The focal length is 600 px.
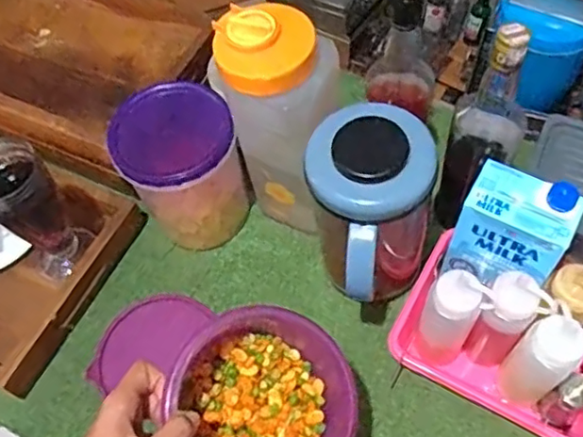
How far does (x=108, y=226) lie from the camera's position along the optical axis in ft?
2.346

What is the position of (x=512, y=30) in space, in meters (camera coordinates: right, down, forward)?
(0.189, -0.161, 0.502)

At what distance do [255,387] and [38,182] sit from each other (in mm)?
301

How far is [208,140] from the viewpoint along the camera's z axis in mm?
670

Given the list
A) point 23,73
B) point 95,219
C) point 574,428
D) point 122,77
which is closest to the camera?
point 574,428

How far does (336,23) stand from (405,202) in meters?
1.510

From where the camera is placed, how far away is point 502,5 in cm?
154.4

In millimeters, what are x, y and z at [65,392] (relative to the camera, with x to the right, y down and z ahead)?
(-248, 191, 664)

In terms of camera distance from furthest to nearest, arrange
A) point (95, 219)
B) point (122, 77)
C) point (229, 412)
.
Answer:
1. point (122, 77)
2. point (95, 219)
3. point (229, 412)

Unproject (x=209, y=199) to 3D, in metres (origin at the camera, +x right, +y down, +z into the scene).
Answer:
(-0.094, -0.022, 0.690)

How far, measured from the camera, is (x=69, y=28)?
85.3 cm

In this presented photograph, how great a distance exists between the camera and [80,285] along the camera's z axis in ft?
2.289

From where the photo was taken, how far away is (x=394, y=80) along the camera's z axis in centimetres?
62.4

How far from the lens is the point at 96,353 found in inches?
26.86

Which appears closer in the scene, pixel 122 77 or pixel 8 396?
pixel 8 396

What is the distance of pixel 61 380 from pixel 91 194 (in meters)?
0.220

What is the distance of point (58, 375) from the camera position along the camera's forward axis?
686 millimetres

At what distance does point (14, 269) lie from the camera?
0.733 metres

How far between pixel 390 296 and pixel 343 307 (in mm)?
56

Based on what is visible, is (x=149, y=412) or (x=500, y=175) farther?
(x=500, y=175)

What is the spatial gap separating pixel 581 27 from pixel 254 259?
1.221m

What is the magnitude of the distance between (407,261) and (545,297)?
162 mm
